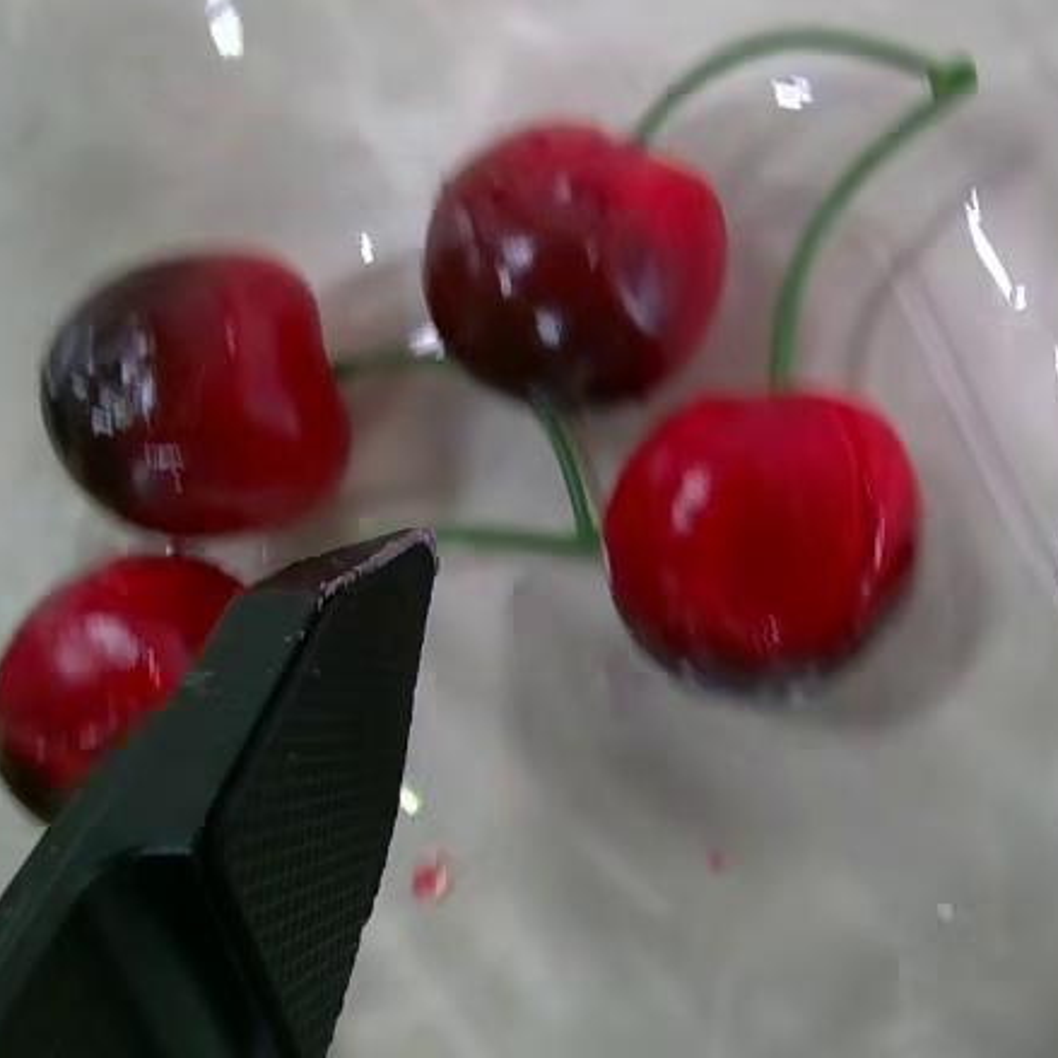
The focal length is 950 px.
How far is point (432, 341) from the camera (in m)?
0.115
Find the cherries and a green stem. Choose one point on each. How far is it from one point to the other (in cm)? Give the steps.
Cherries: at (574, 261), depth ≈ 9.4 cm
Green stem: at (803, 261), depth ≈ 10.9 cm
Difference in the image plane ≈ 2.5 cm
Depth difference = 10.9 - 9.4 = 1.5 cm
Straight-line distance = √(difference in the image plane² + depth difference²) = √(2.5² + 1.5²) = 2.9 cm
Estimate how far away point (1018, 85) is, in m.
0.108
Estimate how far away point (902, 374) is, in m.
0.108
